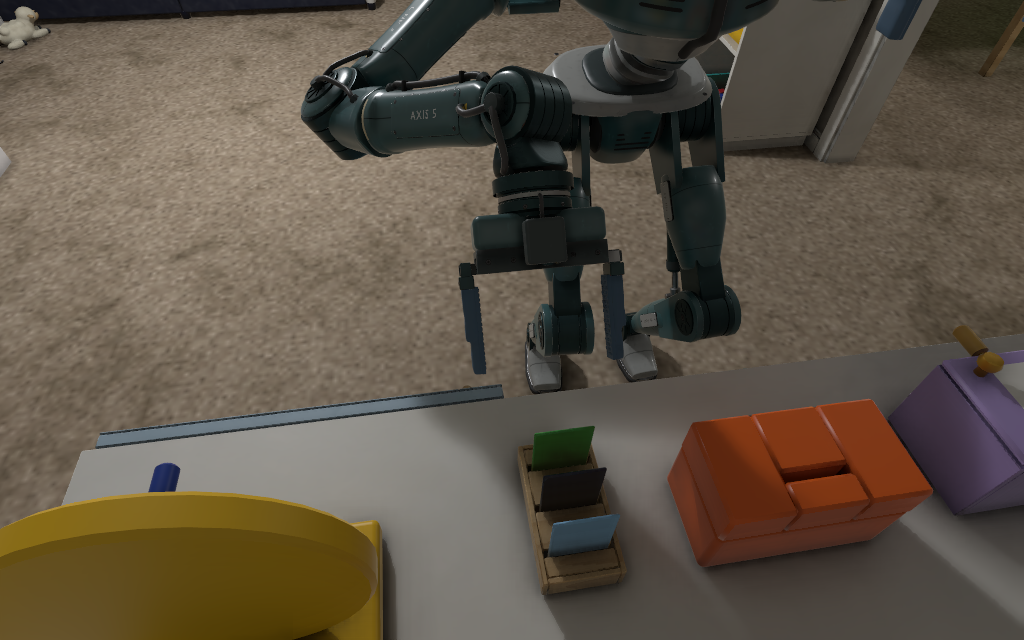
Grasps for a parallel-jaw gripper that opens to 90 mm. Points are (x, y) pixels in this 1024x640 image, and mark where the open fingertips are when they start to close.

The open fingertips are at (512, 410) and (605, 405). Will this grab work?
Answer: No

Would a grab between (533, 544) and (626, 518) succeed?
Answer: Yes

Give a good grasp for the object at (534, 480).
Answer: [[523, 494], [618, 483]]

